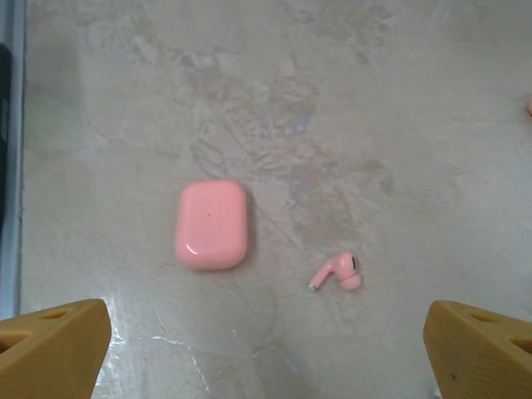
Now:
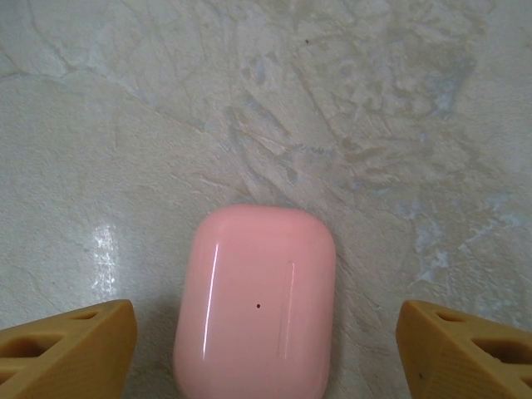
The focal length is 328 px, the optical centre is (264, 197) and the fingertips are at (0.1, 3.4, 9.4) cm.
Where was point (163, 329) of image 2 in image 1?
[168, 246]
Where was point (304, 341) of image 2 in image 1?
[231, 228]
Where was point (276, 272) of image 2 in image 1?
[216, 202]
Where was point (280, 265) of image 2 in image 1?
[218, 199]
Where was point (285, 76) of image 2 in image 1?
[218, 128]
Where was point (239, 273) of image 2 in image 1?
[199, 205]
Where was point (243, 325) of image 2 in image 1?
[203, 223]
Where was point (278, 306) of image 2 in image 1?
[218, 214]
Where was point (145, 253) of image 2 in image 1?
[156, 216]
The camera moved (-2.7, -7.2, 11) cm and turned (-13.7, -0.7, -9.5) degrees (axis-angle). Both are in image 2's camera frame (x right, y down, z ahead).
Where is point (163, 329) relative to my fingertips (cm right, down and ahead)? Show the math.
Match in image 1: (168, 246)
Lens distortion: small
Corrected for the turn = (168, 246) rotated by (13.7, 0.7, 9.5) degrees = (172, 151)
Shift in y = 151 − 329 = -178 px
Pixels from centre = 151 − 197 = -46 px
Depth = (focal length × move down − pixels from centre × move ahead) ÷ shift = (328 × (-7.2) − (-46) × 11) ÷ (-178) = (-2361.6 − (-506)) ÷ (-178) = -1855.6 ÷ (-178) = 10.4 cm
Right of the camera = (x − centre x) × depth ÷ focal length = (163 − 264) × 10.4 ÷ 328 = -3.2 cm
Down from the camera = (y − centre y) × depth ÷ focal length = (329 − 197) × 10.4 ÷ 328 = 4.2 cm
Offset = (right, down, depth) − fingertips = (-3.2, 4.2, 10.4) − (0.1, 3.4, 9.4) = (-3.3, 0.8, 1.0) cm
If I closed now, would that point be between the fingertips? maybe
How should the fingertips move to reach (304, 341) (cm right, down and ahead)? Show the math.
Match in image 1: (231, 228)
Lens distortion: small
Corrected for the turn = (231, 228) rotated by (13.7, 0.7, 9.5) degrees = (237, 144)
Shift in y = 144 − 341 = -197 px
Pixels from centre = 144 − 197 = -53 px
Depth = (focal length × move down − pixels from centre × move ahead) ÷ shift = (328 × (-7.2) − (-53) × 11) ÷ (-197) = (-2361.6 − (-583)) ÷ (-197) = -1778.6 ÷ (-197) = 9.0 cm
Right of the camera = (x − centre x) × depth ÷ focal length = (304 − 264) × 9.0 ÷ 328 = 1.1 cm
Down from the camera = (y − centre y) × depth ÷ focal length = (341 − 197) × 9.0 ÷ 328 = 4.0 cm
Offset = (right, down, depth) − fingertips = (1.1, 4.0, 9.0) − (0.1, 3.4, 9.4) = (1.0, 0.6, -0.4) cm
If I closed now, would that point be between the fingertips? yes
